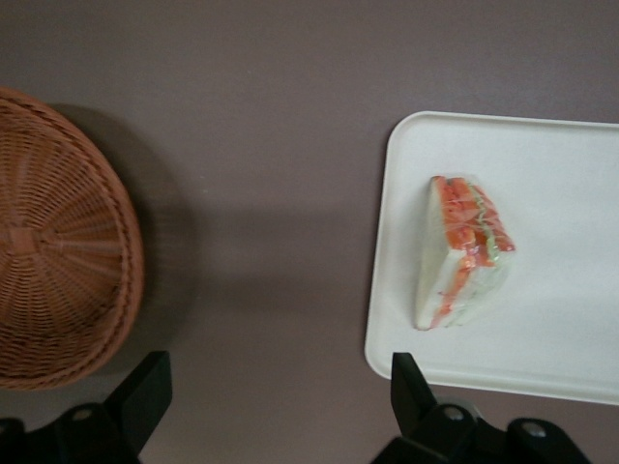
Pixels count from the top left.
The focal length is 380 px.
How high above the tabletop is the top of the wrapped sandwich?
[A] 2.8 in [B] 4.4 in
[B] 4.4 in
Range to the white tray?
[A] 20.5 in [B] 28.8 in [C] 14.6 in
[C] 14.6 in
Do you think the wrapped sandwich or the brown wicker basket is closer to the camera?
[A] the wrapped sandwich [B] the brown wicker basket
[A] the wrapped sandwich
